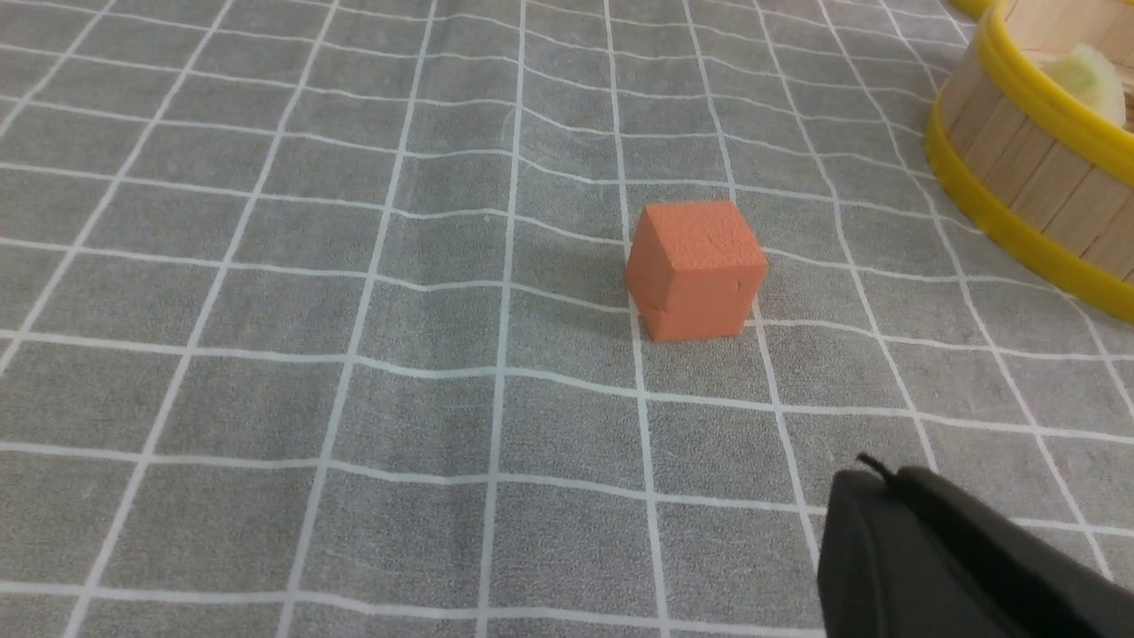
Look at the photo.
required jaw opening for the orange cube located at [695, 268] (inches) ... 2
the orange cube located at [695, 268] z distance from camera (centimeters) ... 26
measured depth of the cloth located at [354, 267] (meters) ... 0.28
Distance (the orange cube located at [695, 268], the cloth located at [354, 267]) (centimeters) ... 12
